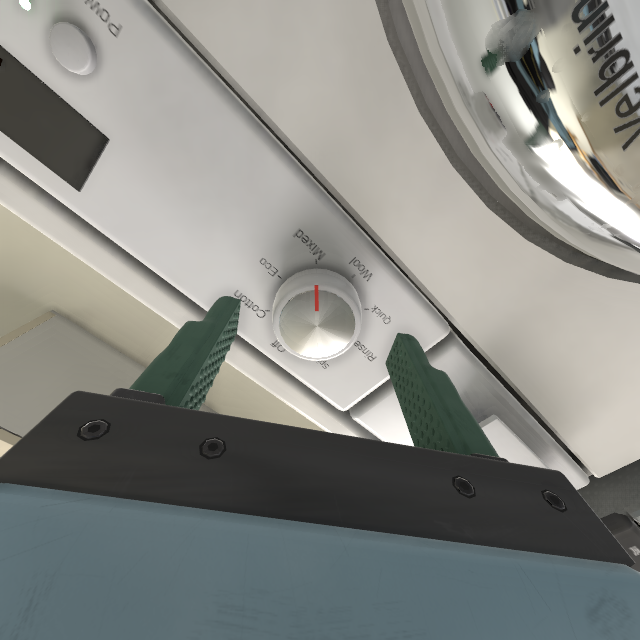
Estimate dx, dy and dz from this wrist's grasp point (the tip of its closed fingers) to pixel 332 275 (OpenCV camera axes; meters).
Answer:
(0.008, -0.031, 0.009)

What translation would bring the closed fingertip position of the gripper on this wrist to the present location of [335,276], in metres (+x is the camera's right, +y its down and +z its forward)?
(0.010, -0.030, 0.010)

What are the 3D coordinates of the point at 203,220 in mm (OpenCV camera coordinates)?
(-61, -52, 156)

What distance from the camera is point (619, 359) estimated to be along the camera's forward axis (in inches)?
8.05

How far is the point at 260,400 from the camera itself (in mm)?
946

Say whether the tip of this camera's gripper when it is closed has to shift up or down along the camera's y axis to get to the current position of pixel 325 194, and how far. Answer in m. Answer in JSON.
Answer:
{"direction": "up", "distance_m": 0.072}

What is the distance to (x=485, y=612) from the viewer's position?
0.137 feet

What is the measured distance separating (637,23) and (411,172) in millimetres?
80

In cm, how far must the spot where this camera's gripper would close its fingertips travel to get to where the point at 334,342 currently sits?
1.8

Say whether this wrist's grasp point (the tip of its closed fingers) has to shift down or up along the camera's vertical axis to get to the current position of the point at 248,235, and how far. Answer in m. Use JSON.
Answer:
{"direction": "up", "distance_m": 0.052}

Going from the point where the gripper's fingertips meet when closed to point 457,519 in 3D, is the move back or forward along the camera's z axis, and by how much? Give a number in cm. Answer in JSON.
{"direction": "back", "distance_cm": 9.8}

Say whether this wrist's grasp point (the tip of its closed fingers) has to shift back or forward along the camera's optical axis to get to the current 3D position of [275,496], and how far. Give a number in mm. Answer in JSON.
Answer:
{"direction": "back", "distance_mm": 102}

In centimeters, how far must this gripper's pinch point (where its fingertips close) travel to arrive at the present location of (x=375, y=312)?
4.7

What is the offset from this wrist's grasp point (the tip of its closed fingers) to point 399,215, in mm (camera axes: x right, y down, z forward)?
(44, -62, 7)

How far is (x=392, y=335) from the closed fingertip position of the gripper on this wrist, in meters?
0.06

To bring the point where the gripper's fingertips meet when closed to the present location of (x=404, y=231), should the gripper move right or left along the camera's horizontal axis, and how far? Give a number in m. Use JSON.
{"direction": "right", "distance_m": 0.048}

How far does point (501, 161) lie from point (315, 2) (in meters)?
0.10

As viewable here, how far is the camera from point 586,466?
0.848 feet

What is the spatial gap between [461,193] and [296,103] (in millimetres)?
92

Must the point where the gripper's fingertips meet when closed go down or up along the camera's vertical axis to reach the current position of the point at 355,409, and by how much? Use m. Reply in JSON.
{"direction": "down", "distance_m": 0.060}
